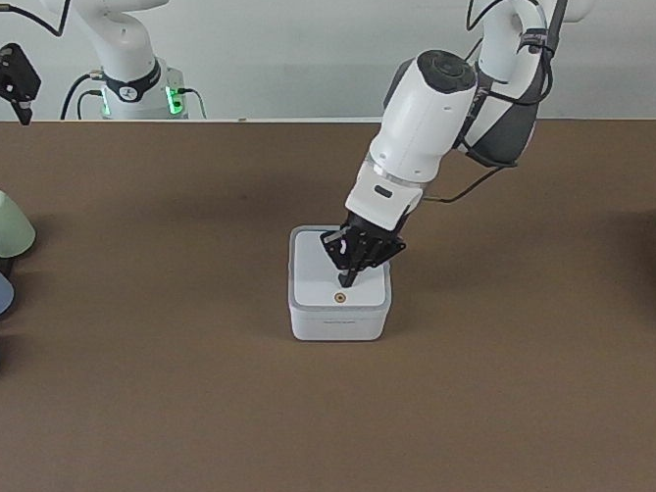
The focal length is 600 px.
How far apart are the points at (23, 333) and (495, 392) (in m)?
0.739
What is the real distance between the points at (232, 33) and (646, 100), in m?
1.442
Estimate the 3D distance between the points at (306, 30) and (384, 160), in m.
1.241
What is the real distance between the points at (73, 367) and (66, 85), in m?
0.789
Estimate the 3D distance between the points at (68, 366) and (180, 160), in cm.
44.4
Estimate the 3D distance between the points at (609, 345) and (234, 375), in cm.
59.2
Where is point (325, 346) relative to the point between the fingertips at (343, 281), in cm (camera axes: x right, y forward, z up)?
-2.7, 6.1, -10.6
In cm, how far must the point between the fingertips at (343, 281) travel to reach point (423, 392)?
20.8
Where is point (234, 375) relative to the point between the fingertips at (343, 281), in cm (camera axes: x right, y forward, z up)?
-16.5, 3.2, -14.6
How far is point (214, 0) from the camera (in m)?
1.714
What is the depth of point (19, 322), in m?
0.959
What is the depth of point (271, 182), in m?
1.141
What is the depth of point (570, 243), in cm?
107.1
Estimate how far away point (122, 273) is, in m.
1.019
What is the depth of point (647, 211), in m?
1.120
